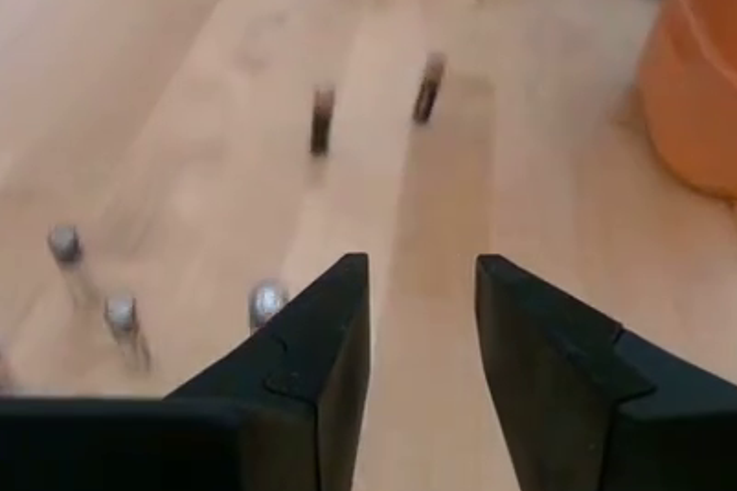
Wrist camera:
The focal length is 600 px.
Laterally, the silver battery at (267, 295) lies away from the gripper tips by 2in to the left.
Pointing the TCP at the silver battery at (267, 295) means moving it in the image down.
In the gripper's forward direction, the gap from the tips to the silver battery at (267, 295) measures 3in.
